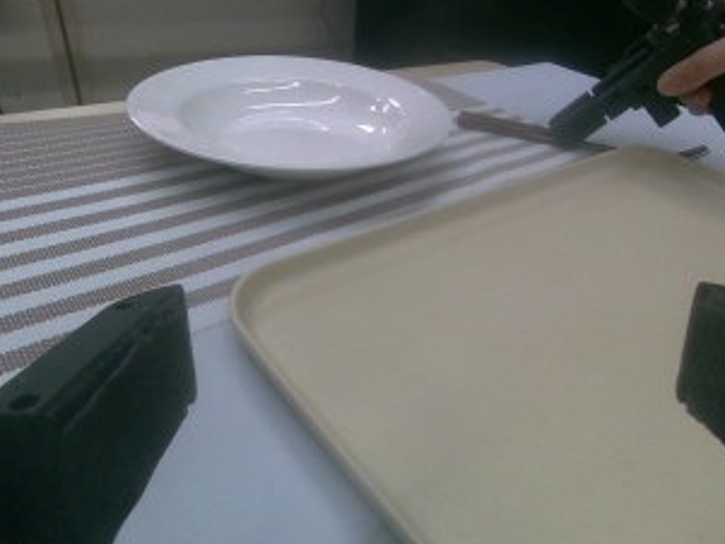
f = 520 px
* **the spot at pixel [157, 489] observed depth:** 16 centimeters.
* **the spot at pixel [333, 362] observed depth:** 21 centimeters.
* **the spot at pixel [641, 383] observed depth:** 21 centimeters.
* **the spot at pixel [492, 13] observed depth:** 125 centimeters.
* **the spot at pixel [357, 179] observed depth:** 35 centimeters.
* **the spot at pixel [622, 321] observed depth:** 25 centimeters.
